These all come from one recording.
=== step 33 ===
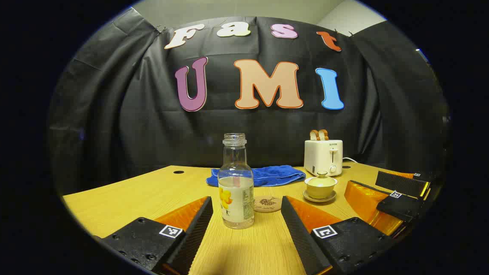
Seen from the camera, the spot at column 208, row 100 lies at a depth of six hundred fifty-one millimetres.
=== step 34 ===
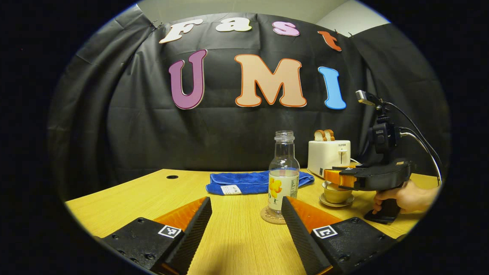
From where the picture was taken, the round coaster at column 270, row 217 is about two hundred thirty-four millimetres away.
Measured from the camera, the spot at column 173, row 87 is five hundred seventy-eight millimetres away.
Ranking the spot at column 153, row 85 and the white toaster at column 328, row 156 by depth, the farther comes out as the spot at column 153, row 85.
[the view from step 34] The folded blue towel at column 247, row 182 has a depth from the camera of four hundred thirty millimetres.
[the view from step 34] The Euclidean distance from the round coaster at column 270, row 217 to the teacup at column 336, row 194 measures one hundred fifty-six millimetres.
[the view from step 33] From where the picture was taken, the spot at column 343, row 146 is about six hundred seven millimetres away.
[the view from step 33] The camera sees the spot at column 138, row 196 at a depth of two hundred ninety millimetres.
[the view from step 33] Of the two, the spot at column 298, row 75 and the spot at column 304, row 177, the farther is the spot at column 298, row 75.
